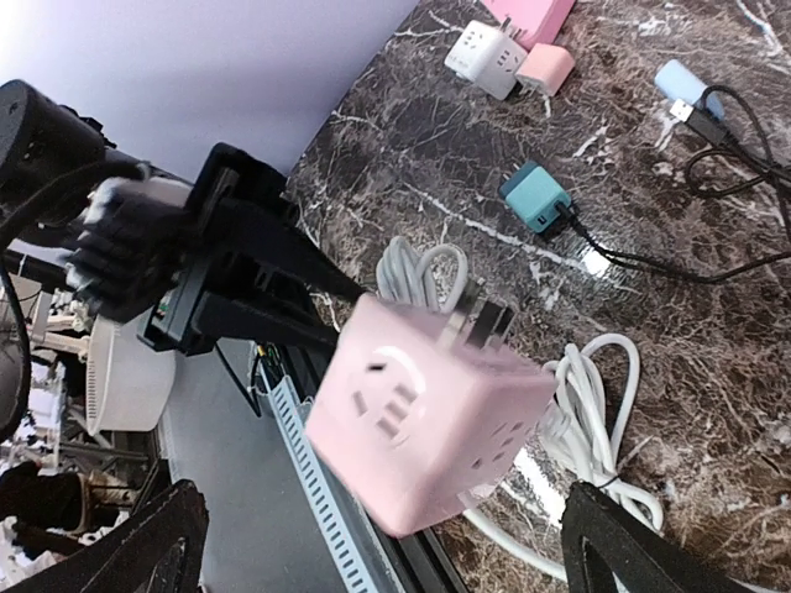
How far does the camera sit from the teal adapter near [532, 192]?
Maybe 30.7 centimetres.

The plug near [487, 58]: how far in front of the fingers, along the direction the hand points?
Close to 34.2 centimetres.

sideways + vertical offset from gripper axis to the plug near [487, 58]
Go 9.4 centimetres right and 13.9 centimetres up.

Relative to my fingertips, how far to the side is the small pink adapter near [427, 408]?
I'd say 1.2 centimetres right.

